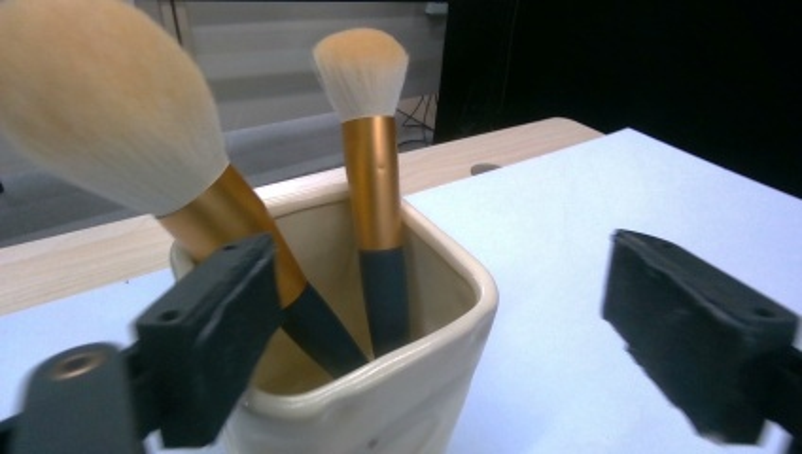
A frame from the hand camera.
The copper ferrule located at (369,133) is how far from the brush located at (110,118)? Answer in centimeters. Roughly 7.3 cm in a straight line.
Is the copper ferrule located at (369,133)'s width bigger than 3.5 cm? No.
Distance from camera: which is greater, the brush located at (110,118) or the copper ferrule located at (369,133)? It's the copper ferrule.
